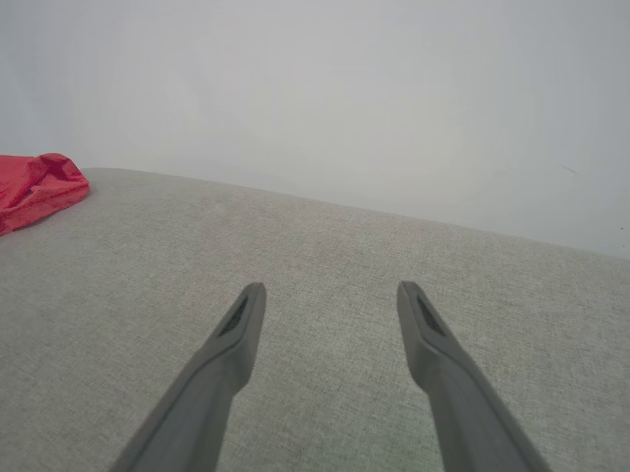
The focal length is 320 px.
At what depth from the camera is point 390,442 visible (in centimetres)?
15.2

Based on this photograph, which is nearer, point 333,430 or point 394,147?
point 333,430

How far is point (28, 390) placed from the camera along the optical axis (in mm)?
185

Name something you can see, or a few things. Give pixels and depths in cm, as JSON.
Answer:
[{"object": "pale wall", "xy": [365, 98], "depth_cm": 43.3}]

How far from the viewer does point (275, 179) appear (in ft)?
1.871

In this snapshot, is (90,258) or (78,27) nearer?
(90,258)

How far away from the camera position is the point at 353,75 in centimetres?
42.3

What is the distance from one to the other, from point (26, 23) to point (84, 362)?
2.573 feet

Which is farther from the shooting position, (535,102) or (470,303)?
(535,102)

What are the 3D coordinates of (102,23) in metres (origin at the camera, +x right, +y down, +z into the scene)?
(-0.359, -0.360, 0.546)

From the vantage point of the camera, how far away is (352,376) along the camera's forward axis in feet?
0.592

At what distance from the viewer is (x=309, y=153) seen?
0.515m

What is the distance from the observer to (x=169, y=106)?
0.583m

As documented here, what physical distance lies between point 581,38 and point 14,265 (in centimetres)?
57.8

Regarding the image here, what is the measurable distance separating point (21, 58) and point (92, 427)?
883 millimetres

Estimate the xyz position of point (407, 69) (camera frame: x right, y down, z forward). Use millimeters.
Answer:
(113, -204, 393)

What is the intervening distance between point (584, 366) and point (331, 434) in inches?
5.89

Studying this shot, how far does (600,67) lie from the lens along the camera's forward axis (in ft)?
1.039
